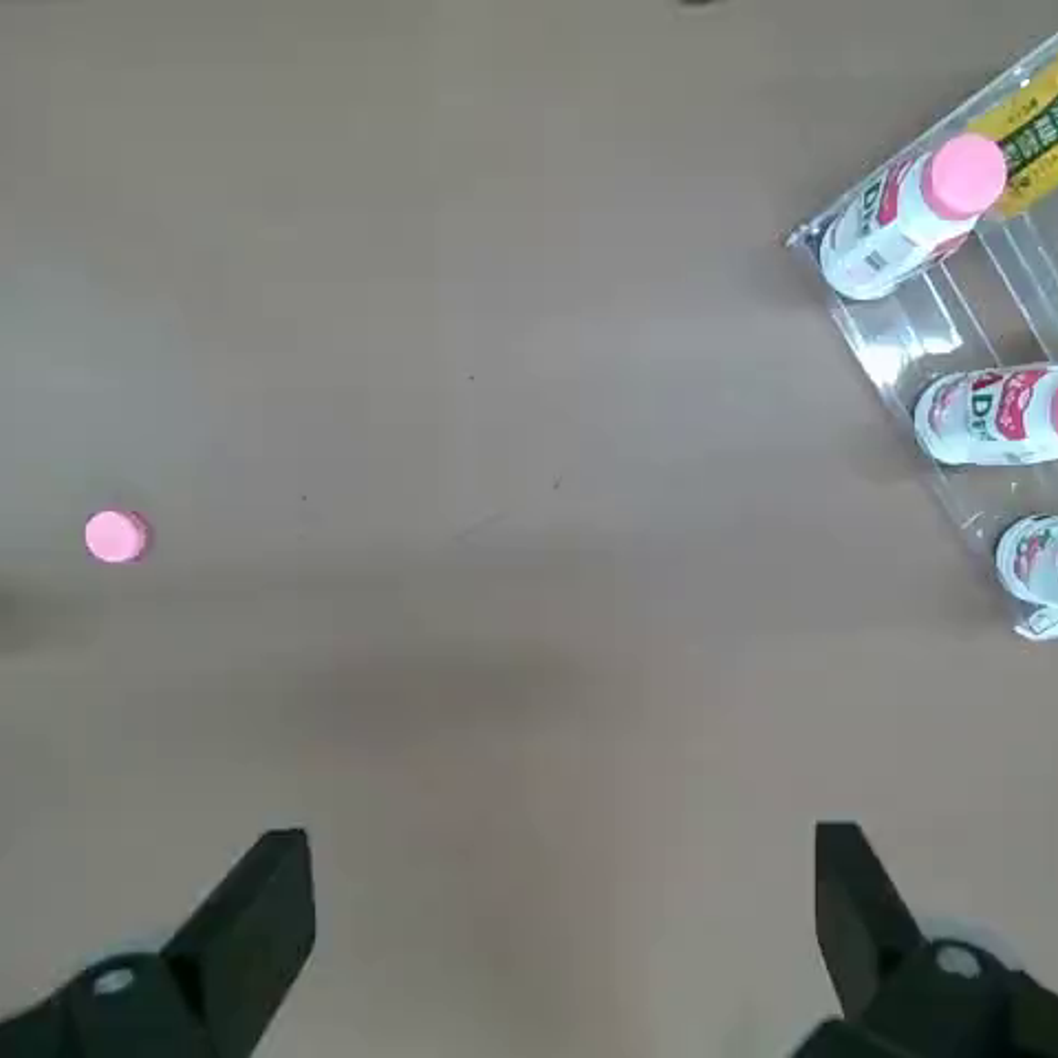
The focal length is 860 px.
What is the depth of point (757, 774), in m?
0.662
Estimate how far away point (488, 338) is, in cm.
62.7
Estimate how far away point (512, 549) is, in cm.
64.3
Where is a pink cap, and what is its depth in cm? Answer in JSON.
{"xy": [964, 177], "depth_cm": 43.0}
